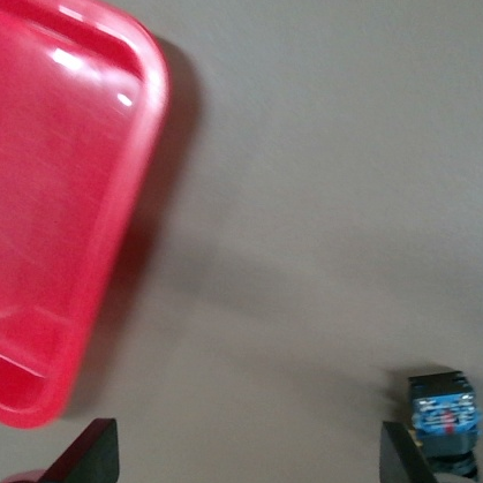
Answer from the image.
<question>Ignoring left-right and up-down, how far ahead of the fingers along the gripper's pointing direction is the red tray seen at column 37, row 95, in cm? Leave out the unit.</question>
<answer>12.0</answer>
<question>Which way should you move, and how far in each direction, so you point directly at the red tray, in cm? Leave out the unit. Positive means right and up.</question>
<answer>[-13.6, 16.5]</answer>
